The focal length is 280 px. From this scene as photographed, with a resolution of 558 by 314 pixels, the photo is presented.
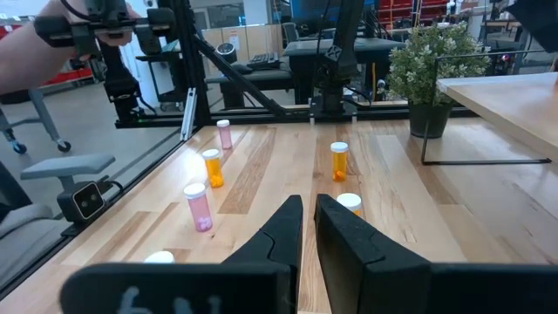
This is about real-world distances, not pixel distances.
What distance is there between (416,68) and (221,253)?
467mm

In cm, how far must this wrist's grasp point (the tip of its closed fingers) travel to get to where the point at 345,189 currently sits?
35.0

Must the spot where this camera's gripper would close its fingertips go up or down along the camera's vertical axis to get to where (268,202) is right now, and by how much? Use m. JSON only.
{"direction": "down", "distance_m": 0.049}

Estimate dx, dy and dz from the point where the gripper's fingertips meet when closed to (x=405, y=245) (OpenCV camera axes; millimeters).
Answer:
(132, 83, 220)

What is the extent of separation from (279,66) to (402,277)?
1.249 meters

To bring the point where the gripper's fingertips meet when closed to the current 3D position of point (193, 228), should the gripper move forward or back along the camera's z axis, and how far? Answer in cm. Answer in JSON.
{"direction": "forward", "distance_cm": 27.8}

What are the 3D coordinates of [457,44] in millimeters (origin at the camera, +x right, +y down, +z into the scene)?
(310, -205, 500)

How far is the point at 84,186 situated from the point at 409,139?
60.3cm

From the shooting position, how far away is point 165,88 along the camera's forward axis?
169.10 inches

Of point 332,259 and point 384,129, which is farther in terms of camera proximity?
point 384,129

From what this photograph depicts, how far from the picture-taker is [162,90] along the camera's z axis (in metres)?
4.288

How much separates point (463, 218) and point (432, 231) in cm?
5.3

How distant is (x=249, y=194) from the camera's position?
455 millimetres

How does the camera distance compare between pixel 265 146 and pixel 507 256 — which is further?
pixel 265 146

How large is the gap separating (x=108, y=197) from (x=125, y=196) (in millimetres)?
26

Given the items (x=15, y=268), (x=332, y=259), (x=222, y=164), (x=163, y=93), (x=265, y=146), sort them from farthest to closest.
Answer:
1. (x=163, y=93)
2. (x=265, y=146)
3. (x=222, y=164)
4. (x=15, y=268)
5. (x=332, y=259)

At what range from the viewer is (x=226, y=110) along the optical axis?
84.2 cm

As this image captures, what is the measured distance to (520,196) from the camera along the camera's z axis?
15.58 inches

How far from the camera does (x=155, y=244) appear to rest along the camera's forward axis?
0.364m

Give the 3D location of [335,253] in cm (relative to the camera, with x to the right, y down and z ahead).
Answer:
(1.5, 2.7, 8.1)

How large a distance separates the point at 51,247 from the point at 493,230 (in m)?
0.566

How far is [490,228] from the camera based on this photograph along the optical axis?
0.343m

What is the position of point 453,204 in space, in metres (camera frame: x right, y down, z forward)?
(0.237, 0.064, 0.391)

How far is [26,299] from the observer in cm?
30.0

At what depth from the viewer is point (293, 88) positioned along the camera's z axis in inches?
45.48

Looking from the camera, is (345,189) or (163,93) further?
(163,93)

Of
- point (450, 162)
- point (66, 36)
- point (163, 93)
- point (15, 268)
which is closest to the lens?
point (15, 268)
